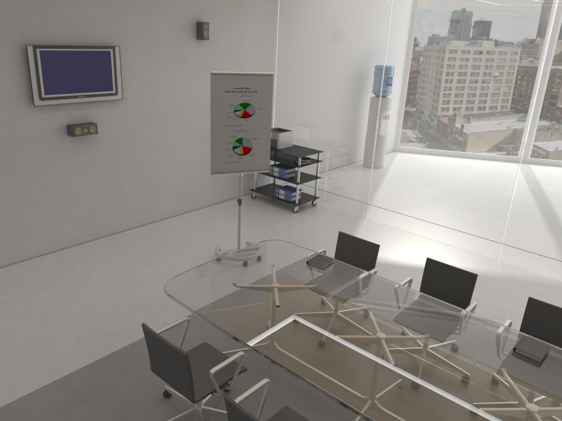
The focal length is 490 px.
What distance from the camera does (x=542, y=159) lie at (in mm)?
5349

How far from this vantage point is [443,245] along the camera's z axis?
6.28 metres

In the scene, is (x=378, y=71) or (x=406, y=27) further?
(x=378, y=71)

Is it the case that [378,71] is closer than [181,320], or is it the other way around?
[181,320]

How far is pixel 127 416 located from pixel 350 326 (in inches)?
64.2

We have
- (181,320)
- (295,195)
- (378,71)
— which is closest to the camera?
(181,320)

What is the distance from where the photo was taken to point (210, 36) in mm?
6428

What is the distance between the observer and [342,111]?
6902mm

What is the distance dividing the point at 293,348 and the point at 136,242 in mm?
3545

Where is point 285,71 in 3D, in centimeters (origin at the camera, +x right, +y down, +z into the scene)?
(7, -212, 741)

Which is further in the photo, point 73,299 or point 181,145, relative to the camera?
point 181,145

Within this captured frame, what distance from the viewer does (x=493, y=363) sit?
9.44ft

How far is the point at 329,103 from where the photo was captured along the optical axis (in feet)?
23.0

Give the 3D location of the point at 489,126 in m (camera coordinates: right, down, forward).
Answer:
(2.42, -0.97, 5.63)

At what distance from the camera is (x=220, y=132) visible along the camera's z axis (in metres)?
5.03

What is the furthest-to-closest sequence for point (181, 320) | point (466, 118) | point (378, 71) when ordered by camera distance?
point (378, 71)
point (466, 118)
point (181, 320)

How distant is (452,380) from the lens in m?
2.72

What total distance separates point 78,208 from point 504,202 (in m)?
4.98

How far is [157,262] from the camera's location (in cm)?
544

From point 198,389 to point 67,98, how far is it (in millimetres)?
3615

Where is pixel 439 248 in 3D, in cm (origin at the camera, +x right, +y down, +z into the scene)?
(203, 48, 621)

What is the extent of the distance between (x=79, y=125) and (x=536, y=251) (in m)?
5.33

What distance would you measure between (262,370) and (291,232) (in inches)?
111
